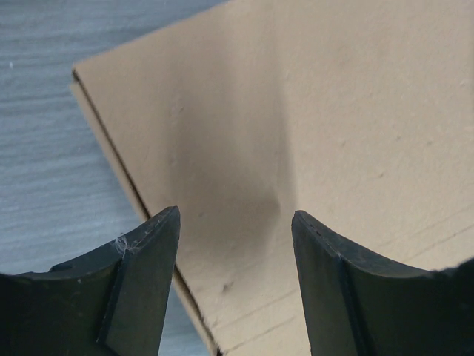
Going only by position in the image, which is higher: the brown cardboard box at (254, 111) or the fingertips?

The brown cardboard box at (254, 111).

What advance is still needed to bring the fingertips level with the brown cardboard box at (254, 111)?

4.4cm.

